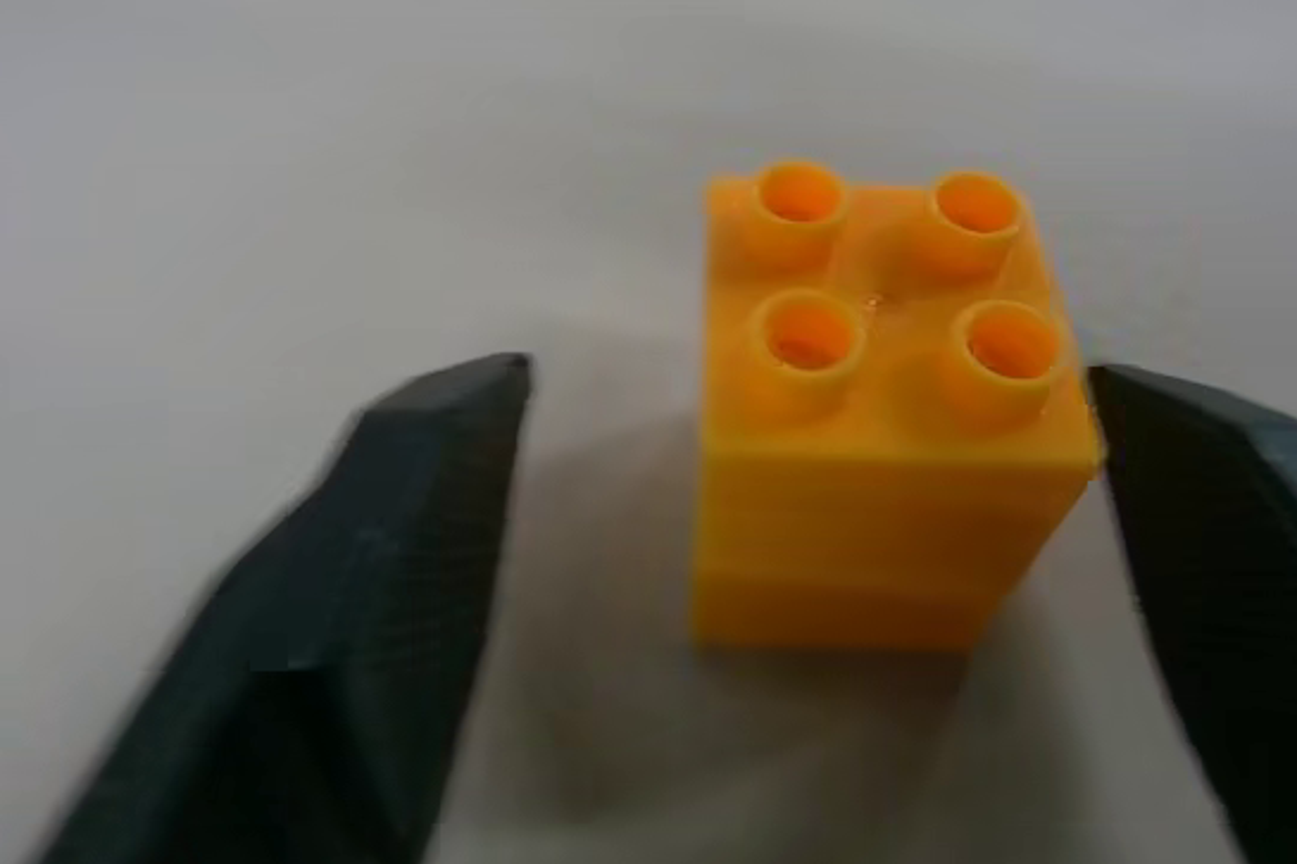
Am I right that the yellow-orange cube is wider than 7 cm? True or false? false
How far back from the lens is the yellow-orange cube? 7.9 cm
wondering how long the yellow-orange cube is 4.8 cm
